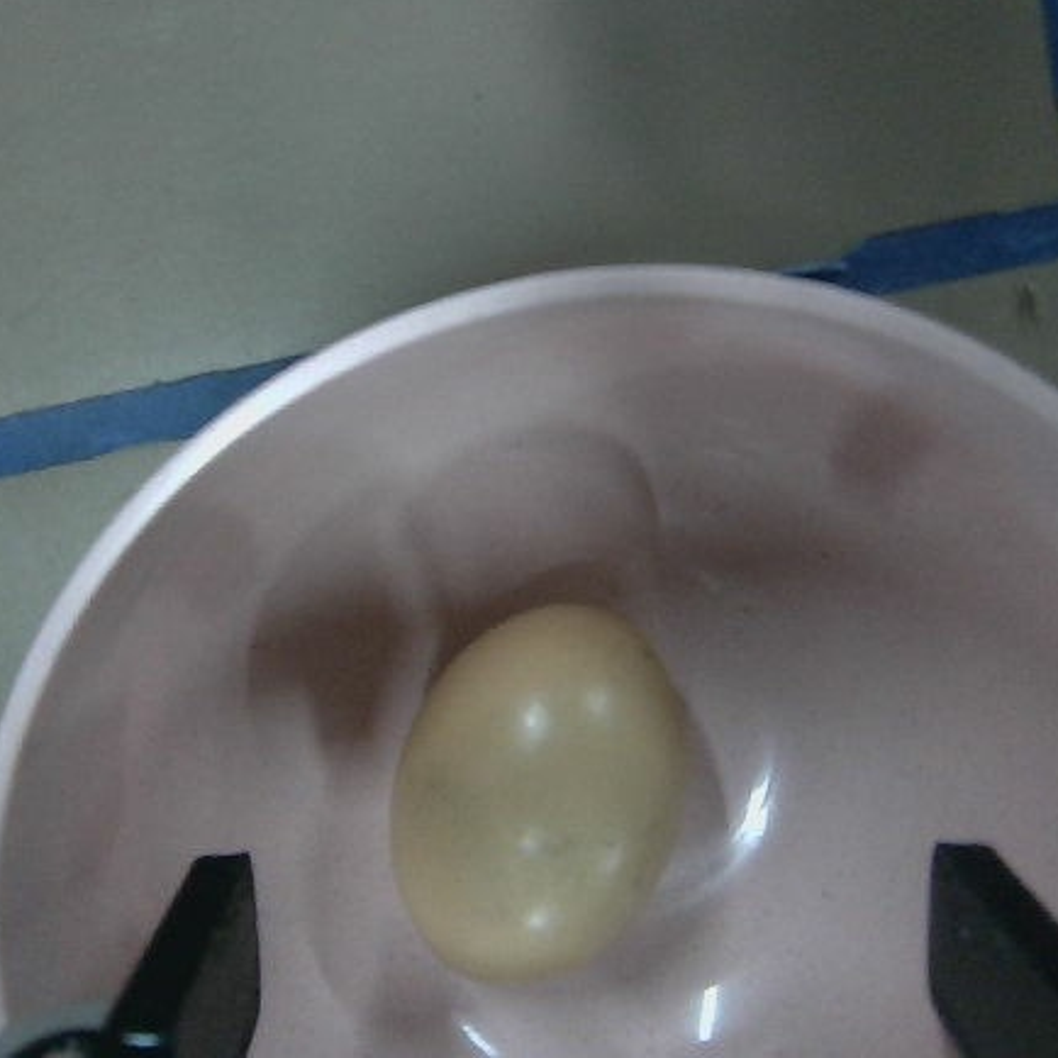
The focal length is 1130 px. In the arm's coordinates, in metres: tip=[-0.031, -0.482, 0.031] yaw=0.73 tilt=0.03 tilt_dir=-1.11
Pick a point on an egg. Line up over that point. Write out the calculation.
Egg: pixel (542, 766)
Where the gripper would land: (582, 872)
Offset right in the picture ≈ -0.006 m
Offset up in the picture ≈ 0.015 m
Picture right, in the arm's axes = (cos(yaw), sin(yaw)) = (cos(0.73), sin(0.73)) = (0.745, 0.667)
Picture up, in the arm's axes = (-sin(yaw), cos(yaw)) = (-0.667, 0.745)
Move = offset right × picture right + offset up × picture up = -0.006 × (0.745, 0.667) + 0.015 × (-0.667, 0.745) = (-0.014, 0.007) m
Goal = tip + move = (-0.031, -0.482) + (-0.014, 0.007) = (-0.045, -0.475) m
Distance to move = √((-0.014)² + 0.007²) = 0.016 m
Already lined up (within 0.02 m)? 0.016 < 0.02, so yes
